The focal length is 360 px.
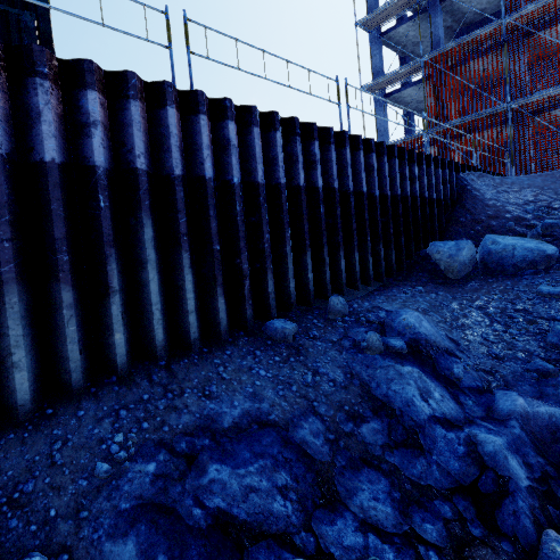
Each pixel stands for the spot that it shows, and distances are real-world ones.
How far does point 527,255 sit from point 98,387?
869 cm

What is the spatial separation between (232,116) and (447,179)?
7.96 metres

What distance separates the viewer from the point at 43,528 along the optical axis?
9.54 feet

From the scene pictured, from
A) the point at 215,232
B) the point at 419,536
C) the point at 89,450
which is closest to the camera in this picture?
the point at 419,536

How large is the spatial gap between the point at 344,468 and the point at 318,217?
4.42 metres

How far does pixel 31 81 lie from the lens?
3771 mm

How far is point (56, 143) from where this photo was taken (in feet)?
12.8

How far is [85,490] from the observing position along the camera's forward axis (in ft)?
10.5

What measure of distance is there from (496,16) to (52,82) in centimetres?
2856

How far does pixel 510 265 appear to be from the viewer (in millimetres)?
8242

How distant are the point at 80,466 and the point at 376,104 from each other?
26.7 m

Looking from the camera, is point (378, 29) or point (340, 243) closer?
point (340, 243)

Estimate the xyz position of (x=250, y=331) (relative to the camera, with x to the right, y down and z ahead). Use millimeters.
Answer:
(-459, 799, 5660)

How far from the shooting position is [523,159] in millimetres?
19197

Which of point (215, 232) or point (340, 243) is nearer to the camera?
point (215, 232)

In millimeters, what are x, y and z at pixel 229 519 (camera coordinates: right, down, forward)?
(-439, 2049, 3151)

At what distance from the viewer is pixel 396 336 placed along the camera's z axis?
5734 mm

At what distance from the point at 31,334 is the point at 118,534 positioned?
7.10 feet

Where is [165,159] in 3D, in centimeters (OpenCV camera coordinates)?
(-155, -162, 484)

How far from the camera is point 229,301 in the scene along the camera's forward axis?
18.4 ft

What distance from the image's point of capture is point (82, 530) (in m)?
2.92

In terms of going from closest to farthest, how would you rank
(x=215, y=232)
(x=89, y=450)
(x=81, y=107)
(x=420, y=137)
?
(x=89, y=450), (x=81, y=107), (x=215, y=232), (x=420, y=137)
